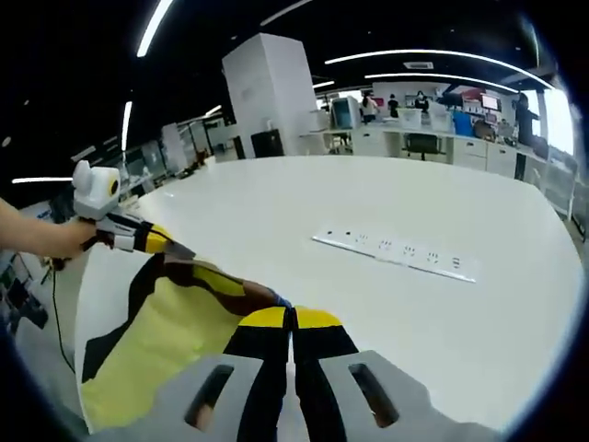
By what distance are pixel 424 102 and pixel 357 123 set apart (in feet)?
13.510

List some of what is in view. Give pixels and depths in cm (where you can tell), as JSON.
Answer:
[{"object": "table", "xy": [496, 313]}, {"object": "power strip", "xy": [395, 254], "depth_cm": 26.6}, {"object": "garment", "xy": [175, 331], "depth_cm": 20.4}]

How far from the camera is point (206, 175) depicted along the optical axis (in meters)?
1.202

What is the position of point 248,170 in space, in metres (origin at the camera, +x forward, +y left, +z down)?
(0.974, 0.215, -0.263)

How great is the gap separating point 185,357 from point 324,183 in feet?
1.817

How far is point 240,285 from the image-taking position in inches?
6.21

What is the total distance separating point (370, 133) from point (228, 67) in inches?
104.56

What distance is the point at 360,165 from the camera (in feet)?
2.257

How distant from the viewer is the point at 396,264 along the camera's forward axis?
0.249 metres

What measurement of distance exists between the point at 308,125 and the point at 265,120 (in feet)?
2.368

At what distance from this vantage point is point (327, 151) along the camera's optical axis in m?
3.481

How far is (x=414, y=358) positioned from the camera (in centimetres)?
12.9

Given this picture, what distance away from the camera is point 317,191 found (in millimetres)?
537

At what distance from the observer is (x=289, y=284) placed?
0.882 ft

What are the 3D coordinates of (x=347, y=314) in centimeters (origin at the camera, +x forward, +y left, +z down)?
(20.4, -6.7, 10.9)

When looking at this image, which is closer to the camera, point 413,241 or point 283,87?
point 413,241

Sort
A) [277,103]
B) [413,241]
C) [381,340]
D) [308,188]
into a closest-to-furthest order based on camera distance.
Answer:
1. [381,340]
2. [413,241]
3. [308,188]
4. [277,103]

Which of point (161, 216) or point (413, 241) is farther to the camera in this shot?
point (161, 216)
